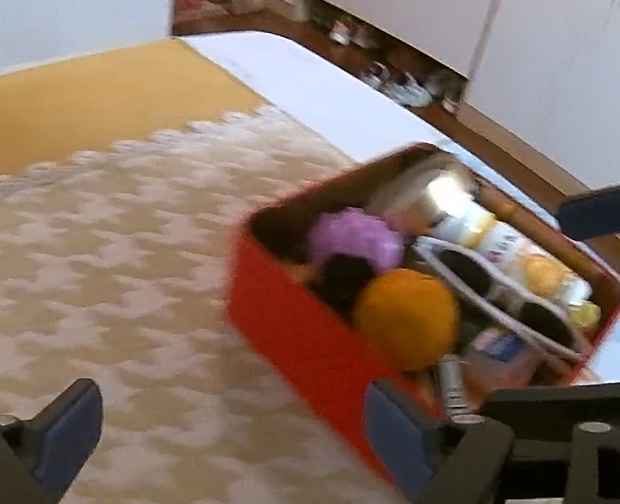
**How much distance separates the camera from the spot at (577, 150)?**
1.889 meters

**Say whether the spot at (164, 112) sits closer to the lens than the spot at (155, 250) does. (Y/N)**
N

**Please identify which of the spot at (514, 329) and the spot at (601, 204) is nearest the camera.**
the spot at (601, 204)

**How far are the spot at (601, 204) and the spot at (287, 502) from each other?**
0.187 meters

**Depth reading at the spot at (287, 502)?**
0.258 meters

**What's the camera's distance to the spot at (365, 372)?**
0.259 meters

